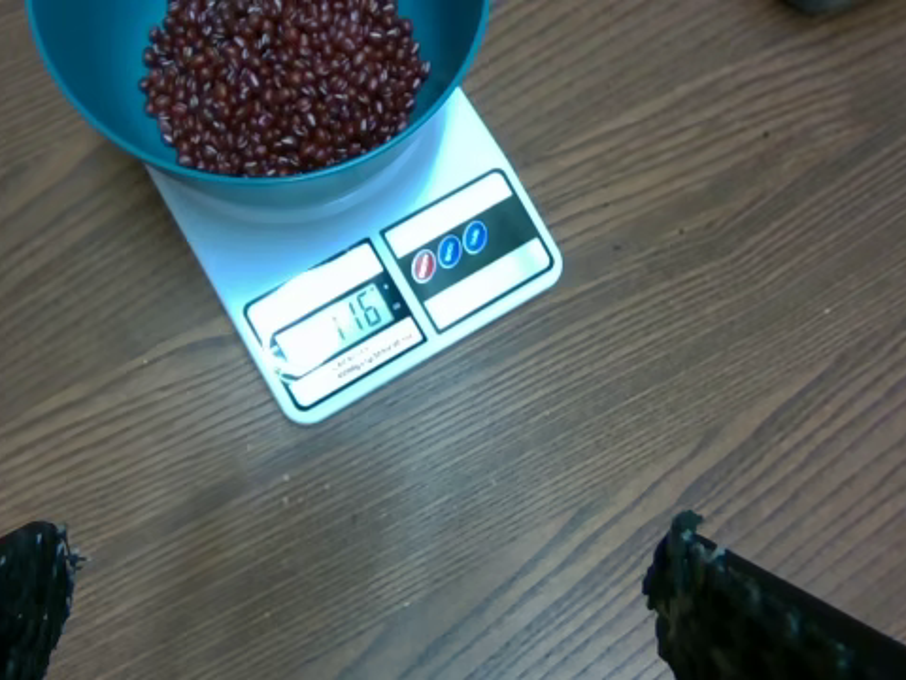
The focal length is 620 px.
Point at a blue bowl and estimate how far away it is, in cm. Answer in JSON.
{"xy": [89, 31], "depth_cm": 24.6}
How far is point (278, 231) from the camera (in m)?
0.287
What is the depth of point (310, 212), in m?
0.283
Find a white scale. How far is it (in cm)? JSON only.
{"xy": [361, 280], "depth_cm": 28.8}
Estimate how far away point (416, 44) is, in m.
0.278
